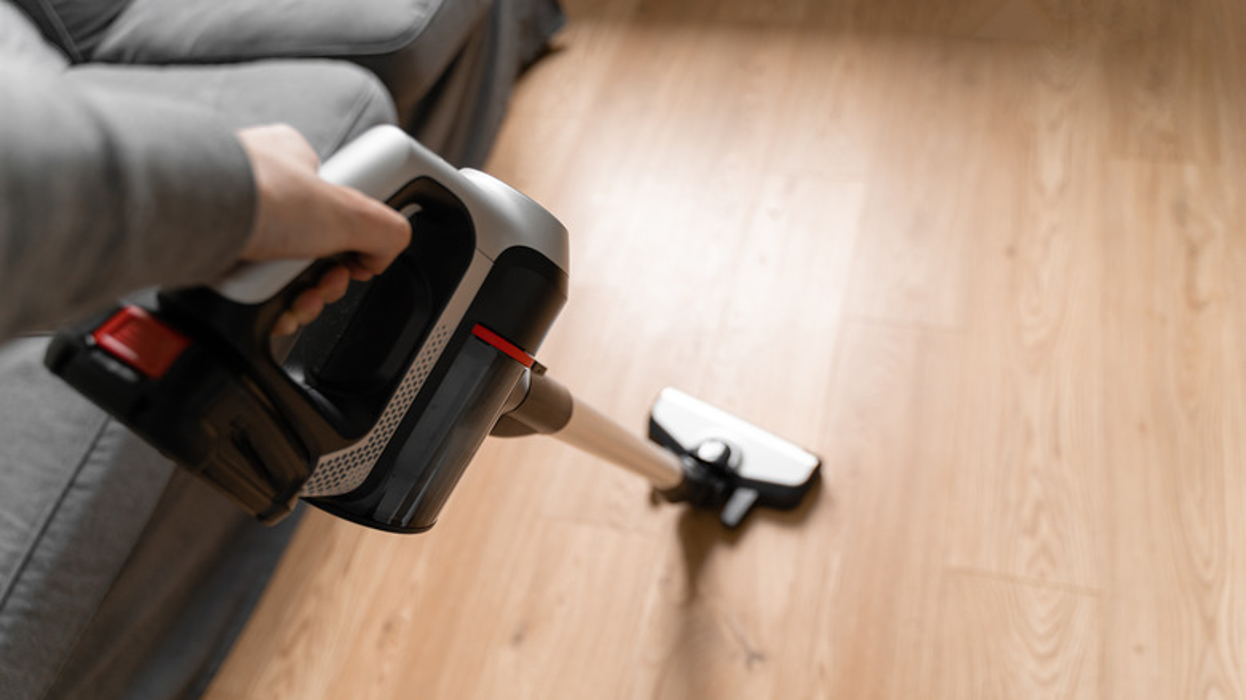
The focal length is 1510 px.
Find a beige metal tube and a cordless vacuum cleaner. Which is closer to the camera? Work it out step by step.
Beige metal tube: at (620, 446), depth ~ 165.6 cm
Cordless vacuum cleaner: at (396, 369), depth ~ 129.8 cm
Depths: 129.8 < 165.6
Answer: cordless vacuum cleaner
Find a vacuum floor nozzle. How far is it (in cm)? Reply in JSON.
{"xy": [729, 459], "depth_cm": 191.2}
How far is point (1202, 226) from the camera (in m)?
2.04
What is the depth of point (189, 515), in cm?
183.9
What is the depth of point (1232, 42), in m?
2.27
